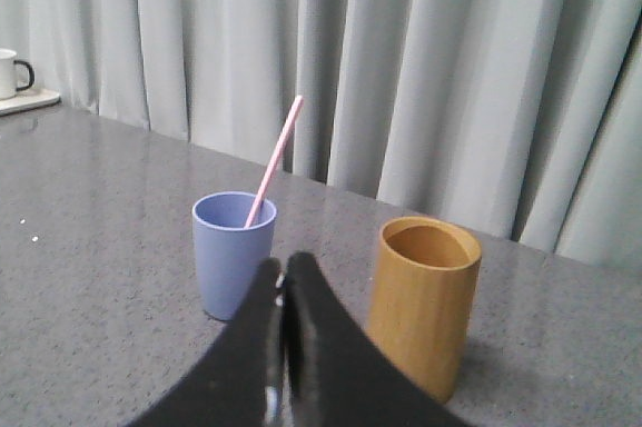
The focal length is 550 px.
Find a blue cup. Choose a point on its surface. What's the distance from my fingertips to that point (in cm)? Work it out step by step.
Where the fingertips would meet: pixel (296, 297), depth ≈ 11.7 cm
Blue cup: pixel (230, 249), depth ≈ 48.5 cm
Forward = object depth - fingertip depth = 48.5 - 11.7 = 36.8 cm
Right of the fingertips ≈ -4.9 cm
Down from the fingertips ≈ 5.9 cm
Straight-line distance = sqrt(forward^2 + right^2 + down^2) = sqrt(36.8^2 + (-4.9)^2 + 5.9^2) = 37.6 cm
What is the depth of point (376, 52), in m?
0.786
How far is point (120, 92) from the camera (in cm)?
103.1
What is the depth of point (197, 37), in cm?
93.4
